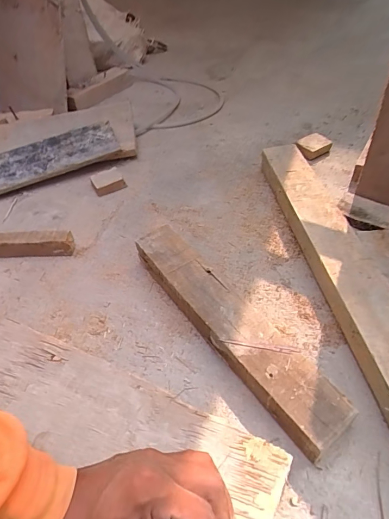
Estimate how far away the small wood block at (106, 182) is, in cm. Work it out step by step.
Opposite edges: (92, 187), (122, 176)
Physical size ≈ 5.5 cm
Size in pixels = √((122 - 92)² + (187 - 176)²) = 32 px
Focal length ≈ 360 px
Depth = focal length × physical size / size in pixels = 360 × 5.5 / 32 = 61.9 cm
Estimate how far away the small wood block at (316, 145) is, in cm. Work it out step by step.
Opposite edges: (302, 155), (331, 140)
Physical size ≈ 5.8 cm
Size in pixels = √((331 - 302)² + (155 - 140)²) = 33 px
Depth = focal length × physical size / size in pixels = 360 × 5.8 / 33 = 63.3 cm
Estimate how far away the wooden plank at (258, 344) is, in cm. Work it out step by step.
Opposite edges: (153, 230), (337, 439)
Physical size ≈ 31.2 cm
Size in pixels = √((337 - 153)² + (439 - 230)²) = 278 px
Depth = focal length × physical size / size in pixels = 360 × 31.2 / 278 = 40.4 cm
